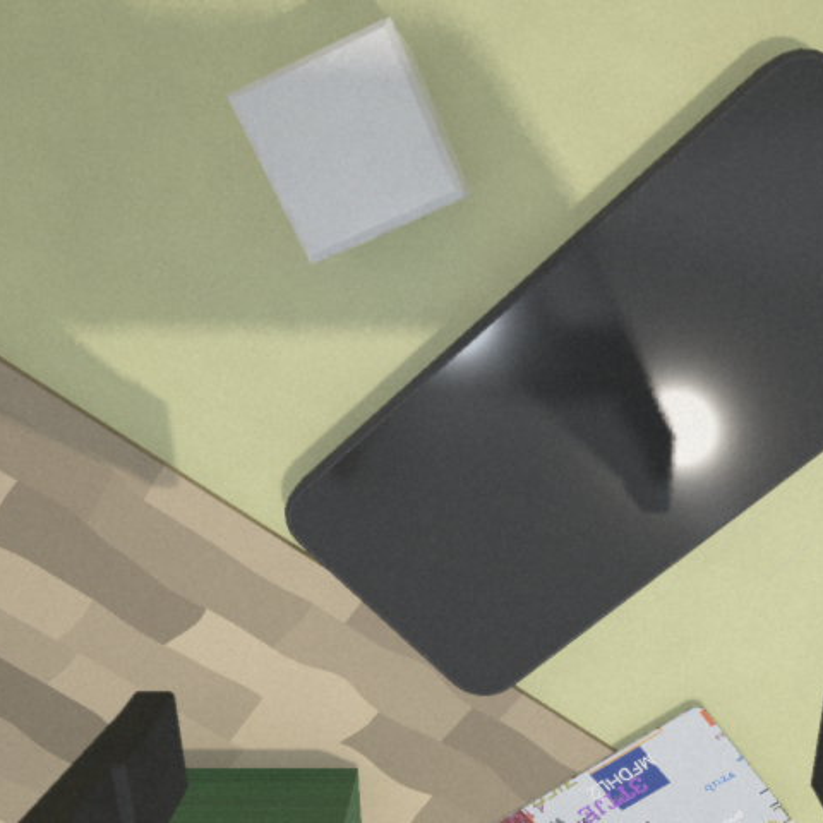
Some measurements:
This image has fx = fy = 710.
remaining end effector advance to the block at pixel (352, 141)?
Still 0.040 m.
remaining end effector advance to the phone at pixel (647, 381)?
Still 0.062 m.
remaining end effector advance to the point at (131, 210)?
Still 0.072 m.
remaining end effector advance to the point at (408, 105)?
Still 0.040 m.
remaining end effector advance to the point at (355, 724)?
Still 0.072 m.
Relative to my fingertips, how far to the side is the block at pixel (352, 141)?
0.026 m to the left, roughly.
